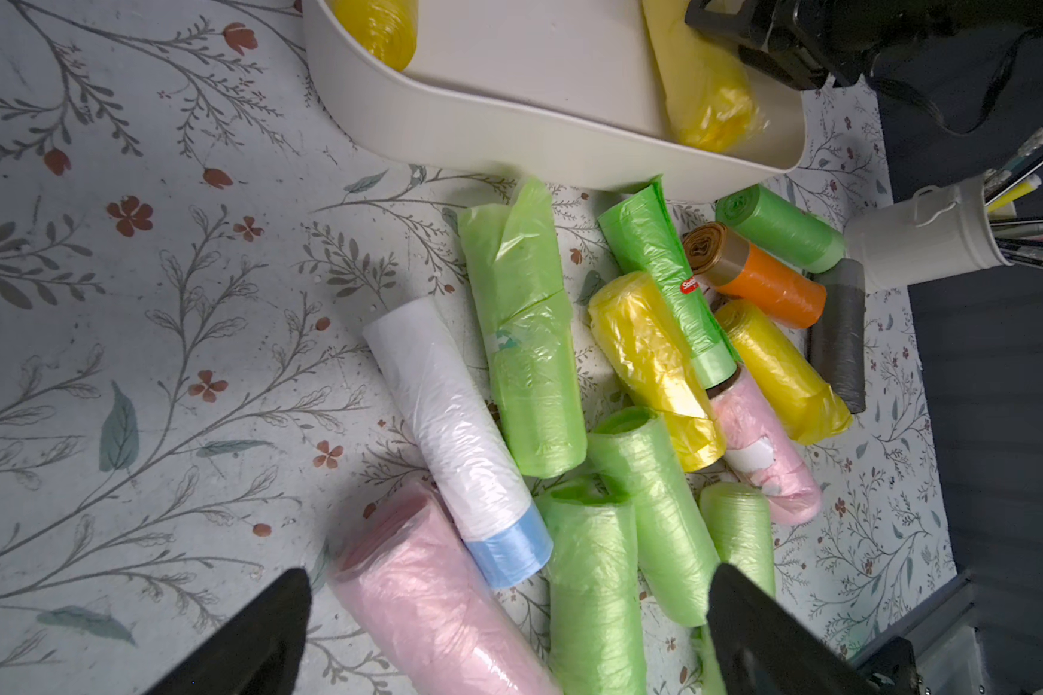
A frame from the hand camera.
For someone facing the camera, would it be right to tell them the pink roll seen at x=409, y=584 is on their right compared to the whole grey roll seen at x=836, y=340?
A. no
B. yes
B
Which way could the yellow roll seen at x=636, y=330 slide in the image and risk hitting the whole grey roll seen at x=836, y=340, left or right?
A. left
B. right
B
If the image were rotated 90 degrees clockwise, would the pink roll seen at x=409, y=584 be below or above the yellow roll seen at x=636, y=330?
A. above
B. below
A
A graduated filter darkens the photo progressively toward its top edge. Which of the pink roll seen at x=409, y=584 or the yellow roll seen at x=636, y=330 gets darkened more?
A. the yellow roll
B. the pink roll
A
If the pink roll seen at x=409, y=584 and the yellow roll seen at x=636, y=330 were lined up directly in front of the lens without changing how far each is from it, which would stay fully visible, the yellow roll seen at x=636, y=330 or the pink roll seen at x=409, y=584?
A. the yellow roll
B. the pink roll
B
